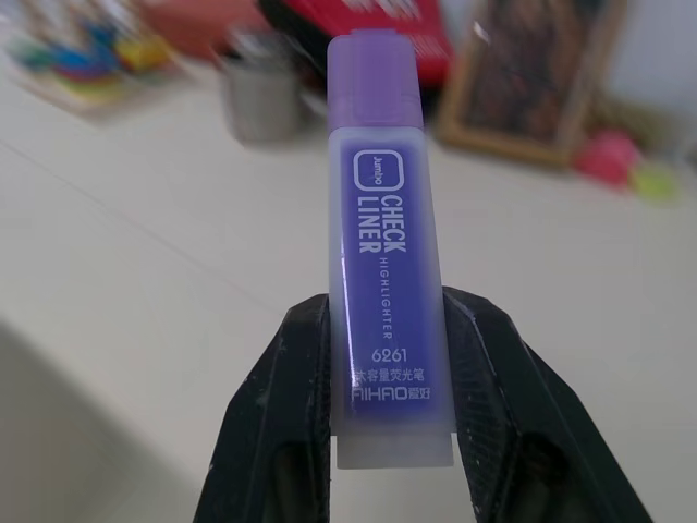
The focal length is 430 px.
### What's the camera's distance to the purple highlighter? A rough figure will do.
0.09 metres

